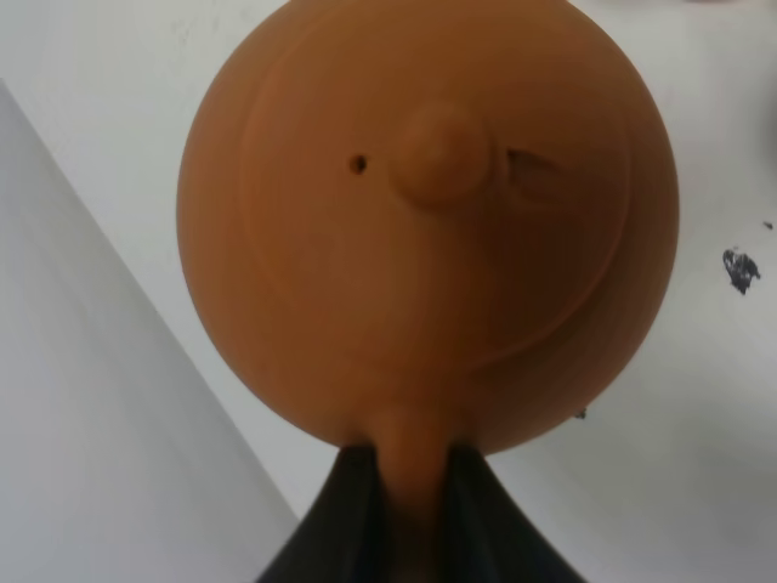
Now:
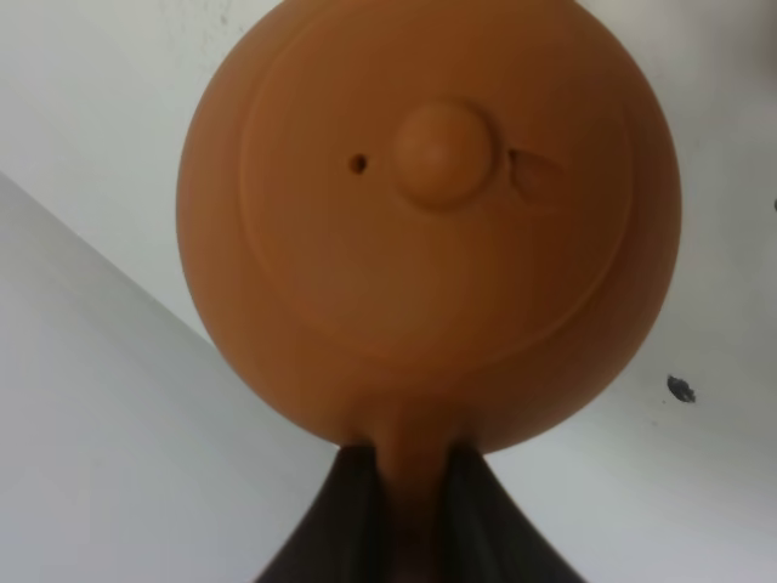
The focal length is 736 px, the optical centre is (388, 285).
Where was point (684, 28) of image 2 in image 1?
[707, 56]
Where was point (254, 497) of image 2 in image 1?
[94, 401]
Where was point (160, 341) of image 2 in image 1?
[46, 213]
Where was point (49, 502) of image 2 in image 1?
out of view
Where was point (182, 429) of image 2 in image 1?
[40, 309]
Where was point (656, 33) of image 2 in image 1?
[681, 53]
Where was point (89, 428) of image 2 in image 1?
out of view
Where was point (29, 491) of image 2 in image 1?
out of view
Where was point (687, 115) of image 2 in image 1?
[679, 138]
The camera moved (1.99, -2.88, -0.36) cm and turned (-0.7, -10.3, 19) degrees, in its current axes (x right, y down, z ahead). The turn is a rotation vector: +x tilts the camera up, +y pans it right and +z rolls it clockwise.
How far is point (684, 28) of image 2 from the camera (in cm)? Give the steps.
Match in image 1: (707, 56)
Lens distortion: small
Corrected for the turn = (707, 56) rotated by (0.7, 10.3, -19) degrees = (771, -99)
Disparity in y = -99 - 28 = -127 px
Pixels from centre = -99 - 285 = -384 px
Depth = (focal length × move down - pixels from centre × move ahead) / disparity = (736 × (-2.88) - (-384) × (-0.36)) / (-127) = (-2119.68 - 138.24) / (-127) = -2257.92 / (-127) = 17.8 cm
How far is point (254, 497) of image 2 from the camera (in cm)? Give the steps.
Match in image 1: (94, 401)
Lens distortion: small
Corrected for the turn = (94, 401) rotated by (0.7, 10.3, -19) degrees = (285, 450)
Disparity in y = 450 - 497 = -47 px
Pixels from centre = 450 - 285 = 165 px
Depth = (focal length × move down - pixels from centre × move ahead) / disparity = (736 × (-2.88) - 165 × (-0.36)) / (-47) = (-2119.68 - (-59.4)) / (-47) = -2060.28 / (-47) = 43.8 cm
